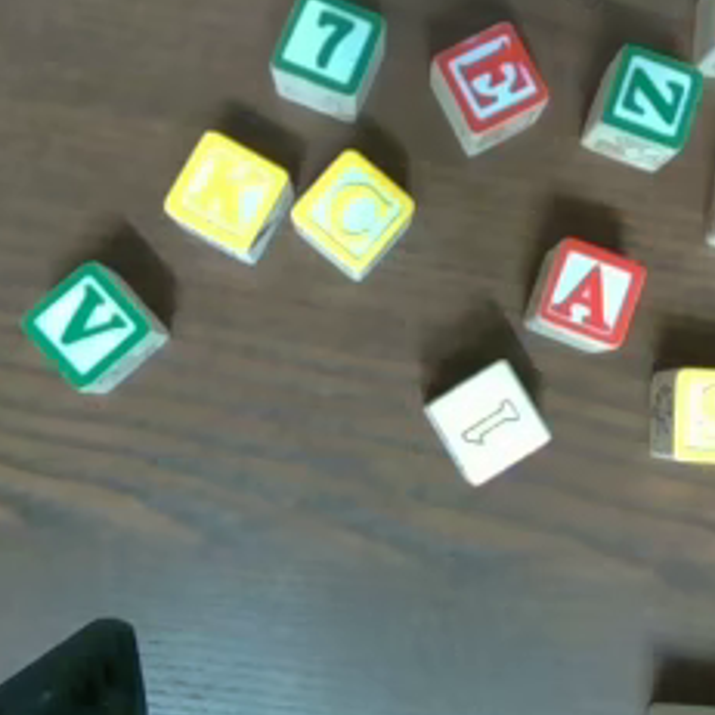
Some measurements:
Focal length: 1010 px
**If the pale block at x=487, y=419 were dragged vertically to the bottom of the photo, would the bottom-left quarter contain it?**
no

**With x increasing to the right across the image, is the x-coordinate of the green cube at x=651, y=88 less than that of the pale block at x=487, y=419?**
no

